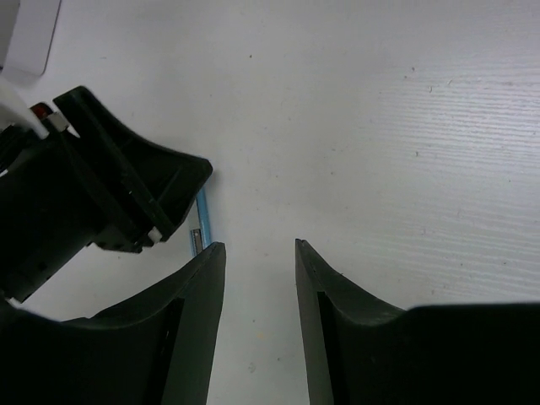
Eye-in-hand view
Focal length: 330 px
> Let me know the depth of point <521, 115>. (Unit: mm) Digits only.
200
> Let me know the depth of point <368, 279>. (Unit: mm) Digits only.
237
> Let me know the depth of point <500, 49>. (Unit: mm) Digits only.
204
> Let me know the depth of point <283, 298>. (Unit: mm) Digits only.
265
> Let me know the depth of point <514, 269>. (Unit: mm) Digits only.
200
